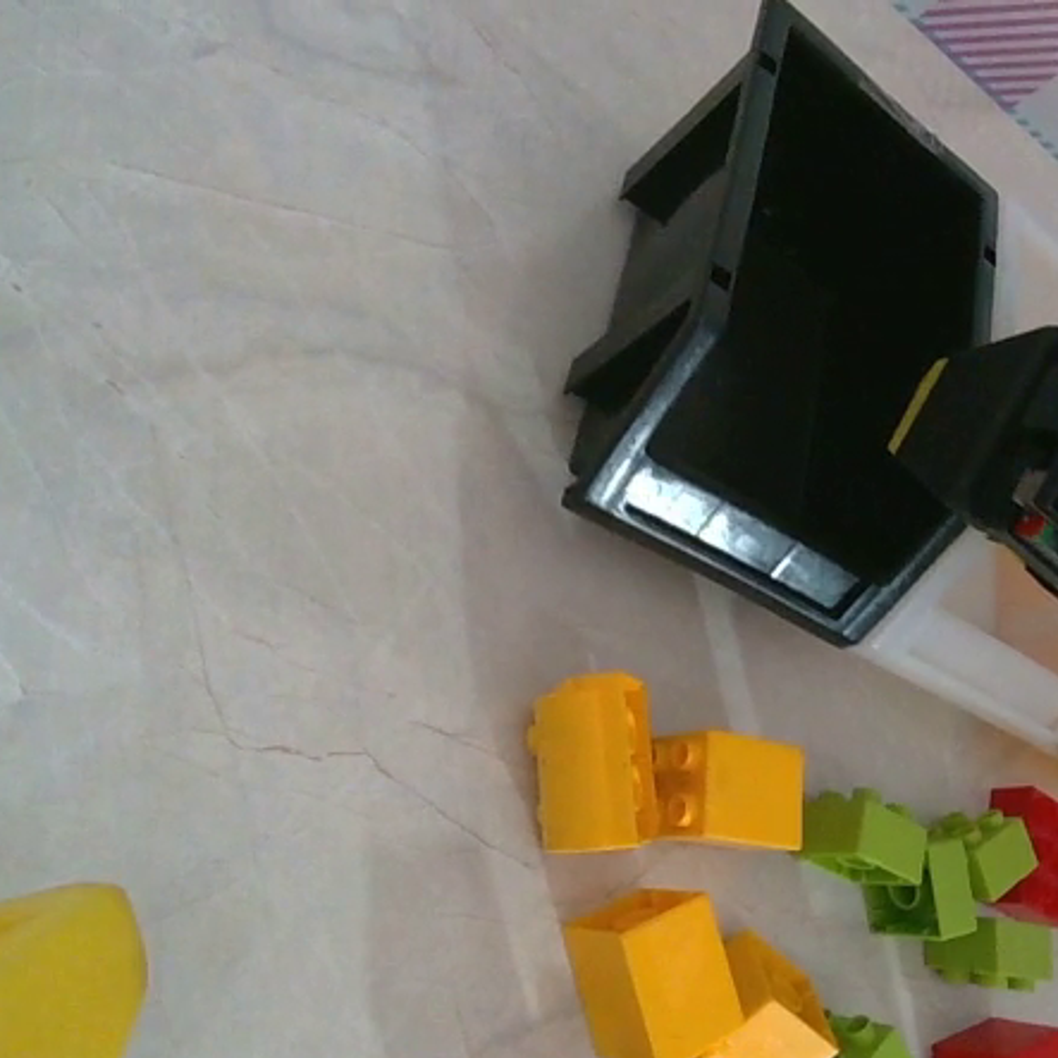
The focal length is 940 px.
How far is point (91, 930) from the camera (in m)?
0.085
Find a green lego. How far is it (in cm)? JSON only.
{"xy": [1009, 954], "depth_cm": 32.6}
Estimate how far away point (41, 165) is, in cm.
24.2
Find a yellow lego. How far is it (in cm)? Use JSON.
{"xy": [648, 954], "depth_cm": 24.9}
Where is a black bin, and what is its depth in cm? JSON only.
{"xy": [813, 261], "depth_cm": 38.0}
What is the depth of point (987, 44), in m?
0.544
